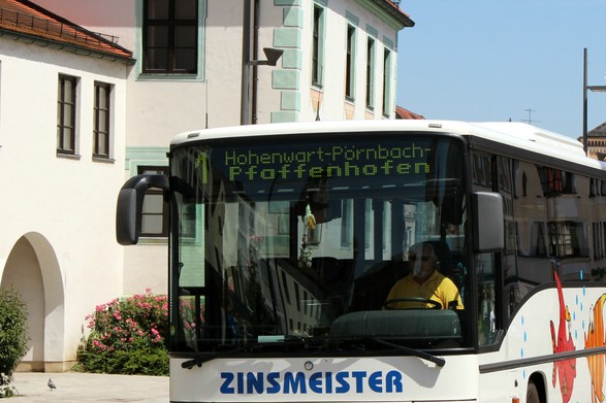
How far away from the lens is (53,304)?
2964 centimetres

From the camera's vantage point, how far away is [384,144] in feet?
38.3

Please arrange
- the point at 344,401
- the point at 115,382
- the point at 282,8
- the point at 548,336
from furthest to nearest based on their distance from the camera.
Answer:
the point at 282,8
the point at 115,382
the point at 548,336
the point at 344,401

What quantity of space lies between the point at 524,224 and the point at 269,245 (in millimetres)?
2491

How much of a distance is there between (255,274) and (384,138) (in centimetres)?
140

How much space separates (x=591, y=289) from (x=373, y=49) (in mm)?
24253

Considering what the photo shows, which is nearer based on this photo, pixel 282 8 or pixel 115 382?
pixel 115 382

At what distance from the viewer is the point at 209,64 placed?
32.3m

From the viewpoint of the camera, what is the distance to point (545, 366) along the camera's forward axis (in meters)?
13.3

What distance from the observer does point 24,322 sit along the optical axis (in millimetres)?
22960

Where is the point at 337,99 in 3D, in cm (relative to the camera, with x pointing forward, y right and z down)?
(3539, 77, -231)

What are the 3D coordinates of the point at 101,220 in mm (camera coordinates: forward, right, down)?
(30999, -3964, 366)

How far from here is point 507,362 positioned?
12.2 meters

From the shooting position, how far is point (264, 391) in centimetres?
1155

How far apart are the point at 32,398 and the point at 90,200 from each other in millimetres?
7954

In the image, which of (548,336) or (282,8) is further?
(282,8)

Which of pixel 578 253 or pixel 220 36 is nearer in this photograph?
pixel 578 253

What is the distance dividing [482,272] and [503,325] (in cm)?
63

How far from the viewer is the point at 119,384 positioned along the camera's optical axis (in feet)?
86.4

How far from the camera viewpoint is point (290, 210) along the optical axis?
11714 millimetres

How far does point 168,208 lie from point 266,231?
3.11 ft

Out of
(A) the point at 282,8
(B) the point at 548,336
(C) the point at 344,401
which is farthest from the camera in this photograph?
(A) the point at 282,8

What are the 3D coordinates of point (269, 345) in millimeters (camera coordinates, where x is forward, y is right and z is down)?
(11585, -243, 1067)
